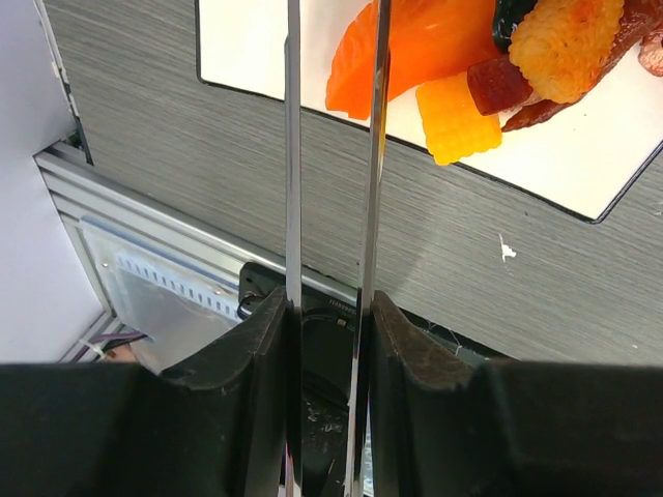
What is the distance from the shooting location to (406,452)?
63 millimetres

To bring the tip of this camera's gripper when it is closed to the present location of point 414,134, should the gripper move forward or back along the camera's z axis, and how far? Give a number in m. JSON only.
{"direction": "forward", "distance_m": 0.047}

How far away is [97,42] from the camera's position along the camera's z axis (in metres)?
0.25

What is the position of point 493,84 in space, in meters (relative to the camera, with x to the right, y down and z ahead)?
(0.057, -0.059, 0.143)

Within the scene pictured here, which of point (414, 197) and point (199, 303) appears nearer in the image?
point (414, 197)

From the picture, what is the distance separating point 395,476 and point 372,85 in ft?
0.48

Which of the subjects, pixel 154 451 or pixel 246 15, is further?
pixel 246 15

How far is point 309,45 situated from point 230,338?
5.77 inches

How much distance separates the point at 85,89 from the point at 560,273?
341 millimetres

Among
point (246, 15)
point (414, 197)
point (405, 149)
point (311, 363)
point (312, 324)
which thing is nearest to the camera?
point (246, 15)

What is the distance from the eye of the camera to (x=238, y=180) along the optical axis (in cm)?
29.2

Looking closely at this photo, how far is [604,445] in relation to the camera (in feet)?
0.10

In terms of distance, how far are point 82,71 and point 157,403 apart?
311mm

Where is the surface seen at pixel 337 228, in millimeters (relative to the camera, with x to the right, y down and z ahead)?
(4, -16, 290)

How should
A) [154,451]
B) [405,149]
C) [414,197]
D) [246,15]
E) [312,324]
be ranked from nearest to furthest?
[154,451], [246,15], [405,149], [414,197], [312,324]

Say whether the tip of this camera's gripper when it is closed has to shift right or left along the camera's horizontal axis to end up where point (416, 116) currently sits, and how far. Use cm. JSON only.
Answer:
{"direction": "right", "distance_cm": 4.2}

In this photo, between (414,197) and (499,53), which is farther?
(414,197)

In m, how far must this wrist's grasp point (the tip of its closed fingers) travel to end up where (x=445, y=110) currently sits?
0.09

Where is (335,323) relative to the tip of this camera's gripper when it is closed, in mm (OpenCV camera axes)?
(5, 45, 196)

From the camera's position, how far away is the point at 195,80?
0.24m

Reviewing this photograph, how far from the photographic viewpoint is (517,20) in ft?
0.42

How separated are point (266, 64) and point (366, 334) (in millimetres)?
147

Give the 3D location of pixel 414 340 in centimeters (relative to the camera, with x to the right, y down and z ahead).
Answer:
(1.9, 2.1, 9.5)

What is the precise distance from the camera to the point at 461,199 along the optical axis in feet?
0.77

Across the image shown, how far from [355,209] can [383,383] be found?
200 mm

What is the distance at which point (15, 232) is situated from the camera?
1.251ft

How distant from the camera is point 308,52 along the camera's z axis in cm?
18.7
